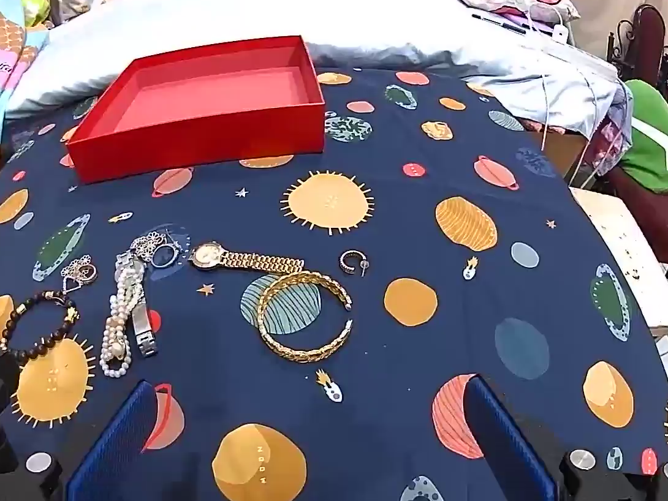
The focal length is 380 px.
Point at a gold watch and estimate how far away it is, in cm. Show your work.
Pixel: (208, 255)
Opposite edges: (190, 254), (303, 260)
Apparent span = sqrt((303 - 190)**2 + (260 - 254)**2) = 113 px
Physical span ~ 7.9 cm
Depth = focal length * physical span / apparent span = 380 * 7.9 / 113 = 26.6 cm
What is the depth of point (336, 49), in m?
0.48
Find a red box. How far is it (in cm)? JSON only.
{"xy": [239, 100], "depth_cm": 41.5}
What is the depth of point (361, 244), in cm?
26.4
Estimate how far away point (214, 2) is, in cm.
70.3
